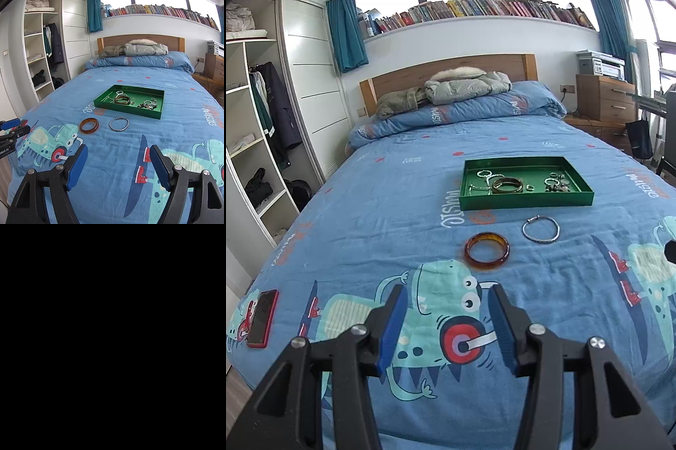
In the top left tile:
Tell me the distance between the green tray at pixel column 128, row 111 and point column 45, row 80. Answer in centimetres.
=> My estimate is 146 cm.
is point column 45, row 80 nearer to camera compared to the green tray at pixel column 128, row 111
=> No.
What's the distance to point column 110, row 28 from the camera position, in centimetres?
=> Somewhere near 155 cm.
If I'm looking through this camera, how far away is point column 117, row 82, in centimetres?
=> Roughly 77 cm.
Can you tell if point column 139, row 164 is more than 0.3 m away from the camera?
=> No.
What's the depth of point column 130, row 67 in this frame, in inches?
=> Looks like 50 in.
